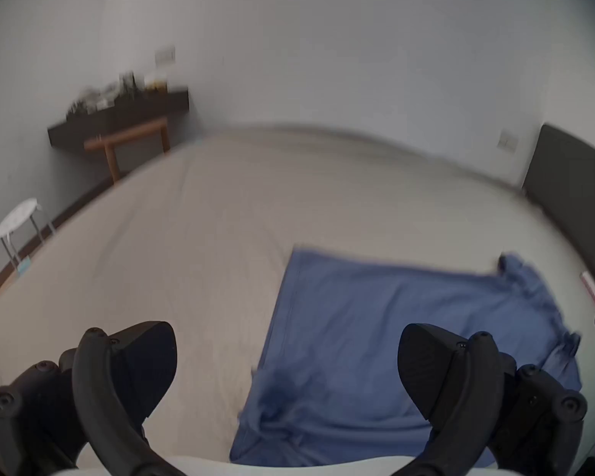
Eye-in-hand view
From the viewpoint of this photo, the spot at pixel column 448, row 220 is 51.4 centimetres away.
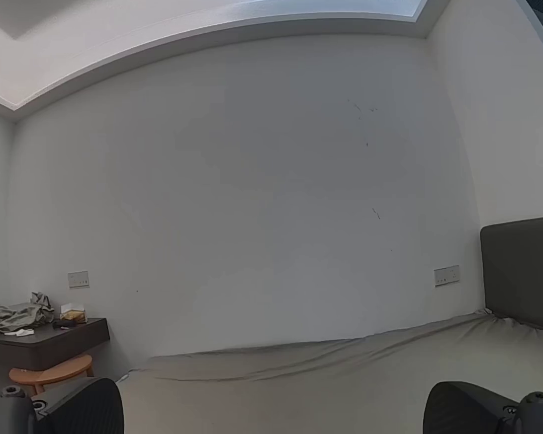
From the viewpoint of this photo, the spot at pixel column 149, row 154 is 155.7 centimetres away.
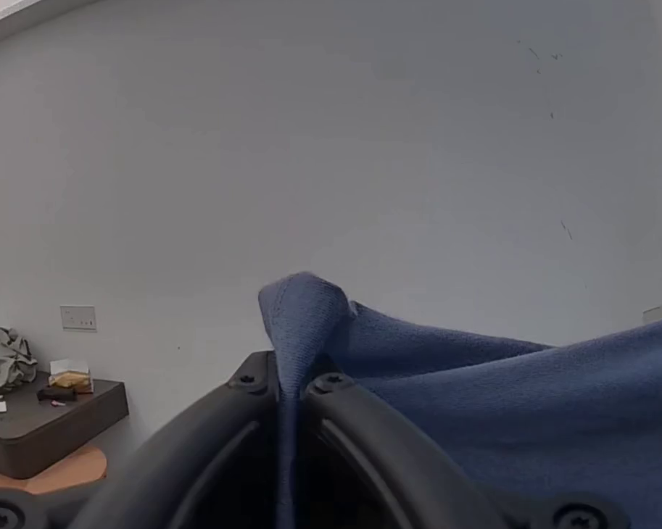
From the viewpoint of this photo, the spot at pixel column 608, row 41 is 120.7 centimetres away.
